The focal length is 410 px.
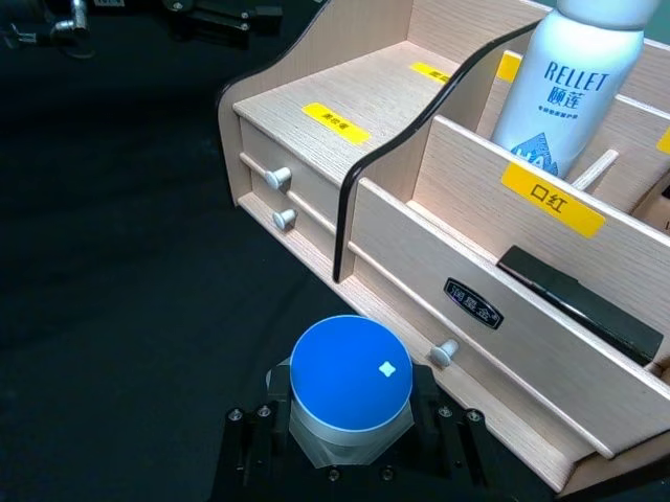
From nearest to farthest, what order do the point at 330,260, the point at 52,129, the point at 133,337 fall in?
the point at 133,337, the point at 330,260, the point at 52,129

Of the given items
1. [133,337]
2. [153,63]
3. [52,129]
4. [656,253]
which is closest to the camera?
[656,253]

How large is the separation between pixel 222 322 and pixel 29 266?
13.9 cm

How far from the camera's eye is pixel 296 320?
0.254m

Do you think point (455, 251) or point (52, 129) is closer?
point (455, 251)

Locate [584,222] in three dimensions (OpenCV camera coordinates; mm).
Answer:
(116, -13, 188)

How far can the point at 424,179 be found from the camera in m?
0.249

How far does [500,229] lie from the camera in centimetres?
22.4

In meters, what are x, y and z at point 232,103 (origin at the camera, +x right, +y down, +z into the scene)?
(-0.063, -0.094, 0.261)

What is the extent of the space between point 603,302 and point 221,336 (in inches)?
8.00

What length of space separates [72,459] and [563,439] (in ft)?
0.774

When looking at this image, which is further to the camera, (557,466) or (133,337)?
(133,337)

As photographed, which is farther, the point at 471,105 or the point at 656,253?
the point at 471,105

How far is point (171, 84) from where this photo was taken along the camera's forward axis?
1.436 ft

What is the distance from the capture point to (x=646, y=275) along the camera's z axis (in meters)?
0.179

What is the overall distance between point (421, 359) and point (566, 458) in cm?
8.3

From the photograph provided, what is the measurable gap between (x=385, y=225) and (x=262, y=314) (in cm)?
10.0

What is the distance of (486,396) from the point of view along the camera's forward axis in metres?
0.221

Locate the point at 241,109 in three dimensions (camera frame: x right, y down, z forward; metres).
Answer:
(-0.057, -0.089, 0.258)

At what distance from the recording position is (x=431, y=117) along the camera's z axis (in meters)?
0.221

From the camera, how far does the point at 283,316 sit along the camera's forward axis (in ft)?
0.838

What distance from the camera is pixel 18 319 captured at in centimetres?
24.5

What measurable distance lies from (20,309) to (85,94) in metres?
0.261
